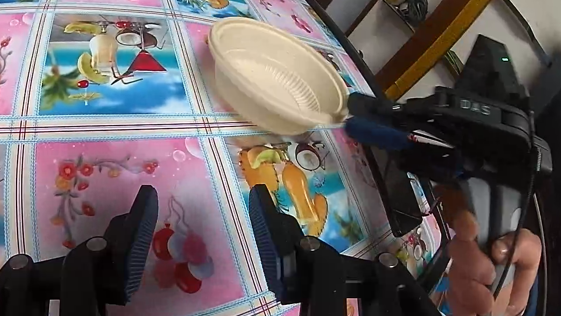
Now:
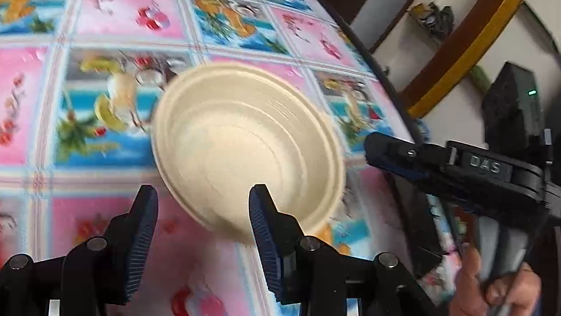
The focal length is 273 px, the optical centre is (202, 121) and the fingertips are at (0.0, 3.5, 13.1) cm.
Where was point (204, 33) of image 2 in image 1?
[180, 3]
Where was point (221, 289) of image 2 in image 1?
[201, 228]
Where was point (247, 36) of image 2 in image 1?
[220, 7]
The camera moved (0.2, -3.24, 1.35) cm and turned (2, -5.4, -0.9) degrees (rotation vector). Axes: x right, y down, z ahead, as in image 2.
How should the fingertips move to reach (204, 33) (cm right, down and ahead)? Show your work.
Same point in image 1: (180, 3)
Lens distortion: too large to triangulate
Estimated depth: about 31.5 cm
Right of the camera: about 0.3 cm
Down from the camera: about -10.5 cm
From the fingertips = (right, down, depth) - fingertips = (0.3, -10.5, 31.5) - (0.0, 3.5, 13.1) = (0.3, -14.0, 18.4) cm
Is that point where the fingertips would close? no
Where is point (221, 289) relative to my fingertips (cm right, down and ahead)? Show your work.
Same point in image 1: (201, 228)
Lens distortion: too large to triangulate
Estimated depth: about 15.6 cm
Right of the camera: about 1.2 cm
Down from the camera: about 11.1 cm
From the fingertips = (right, down, depth) - fingertips = (1.2, 11.1, 15.6) - (0.0, 3.5, 13.1) = (1.2, 7.6, 2.5) cm
Is that point where the fingertips would close? no
